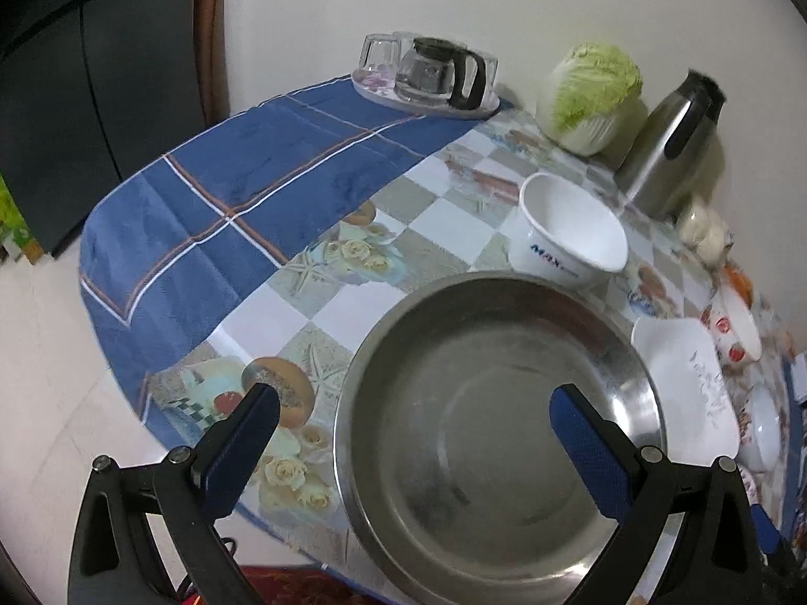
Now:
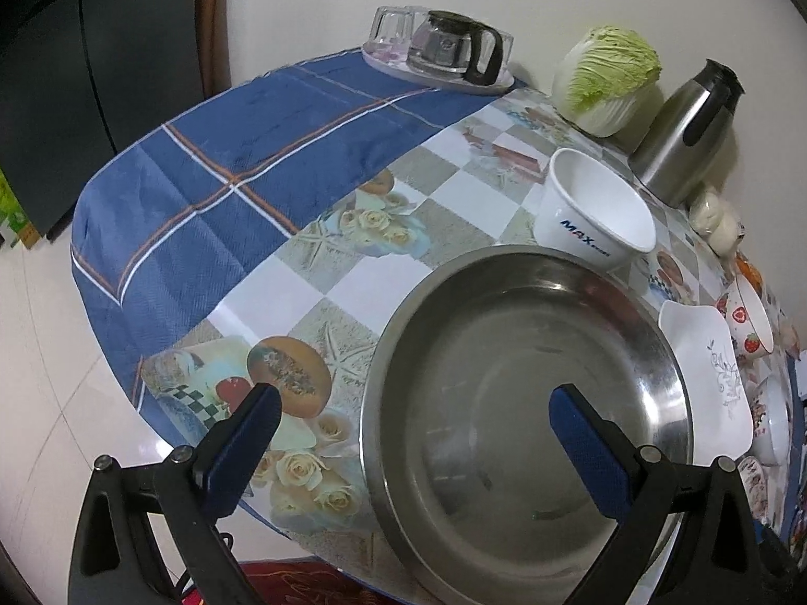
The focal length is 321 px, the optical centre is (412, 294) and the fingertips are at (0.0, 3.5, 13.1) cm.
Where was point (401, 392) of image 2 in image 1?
[374, 406]
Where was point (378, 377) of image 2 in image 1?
[350, 392]
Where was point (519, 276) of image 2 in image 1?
[488, 300]
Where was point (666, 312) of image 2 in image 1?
[641, 328]
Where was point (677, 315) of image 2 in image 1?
[654, 329]
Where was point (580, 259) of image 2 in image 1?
[550, 282]
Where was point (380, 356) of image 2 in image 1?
[353, 374]
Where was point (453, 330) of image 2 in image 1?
[425, 350]
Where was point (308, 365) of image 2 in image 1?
[294, 382]
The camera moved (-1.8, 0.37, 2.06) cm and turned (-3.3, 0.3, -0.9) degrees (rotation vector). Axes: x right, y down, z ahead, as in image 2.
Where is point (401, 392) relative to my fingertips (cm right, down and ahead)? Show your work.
Match in image 1: (374, 406)
Lens distortion: small
Without the rotation = (374, 406) rotated by (3.3, -0.3, 0.9) degrees = (371, 385)
Shift in x = 371 - 401 = -30 px
Pixels from centre = 371 - 412 = -41 px
Depth = (focal length * move right - pixels from centre * move ahead) / shift = (321 * (-1.8) - (-41) * 2.06) / (-30) = (-577.8 - (-84.46)) / (-30) = -493.34 / (-30) = 16.4 cm
Right of the camera: about -0.6 cm
Down from the camera: about 5.2 cm
Offset = (right, down, depth) - fingertips = (-0.6, 5.2, 16.4) - (0.0, 3.5, 13.1) = (-0.6, 1.7, 3.3) cm
Between the fingers? no
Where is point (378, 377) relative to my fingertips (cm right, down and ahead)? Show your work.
Match in image 1: (350, 392)
Lens distortion: small
Without the rotation = (350, 392) rotated by (3.3, -0.3, 0.9) degrees = (348, 371)
Shift in x = 348 - 378 = -30 px
Pixels from centre = 348 - 412 = -64 px
Depth = (focal length * move right - pixels from centre * move ahead) / shift = (321 * (-1.8) - (-64) * 2.06) / (-30) = (-577.8 - (-131.84)) / (-30) = -445.96 / (-30) = 14.9 cm
Right of the camera = (x - centre x) * depth / focal length = (378 - 412) * 14.9 / 321 = -1.6 cm
Down from the camera = (y - centre y) * depth / focal length = (377 - 294) * 14.9 / 321 = 3.9 cm
Offset = (right, down, depth) - fingertips = (-1.6, 3.9, 14.9) - (0.0, 3.5, 13.1) = (-1.6, 0.4, 1.8) cm
Between the fingers? no
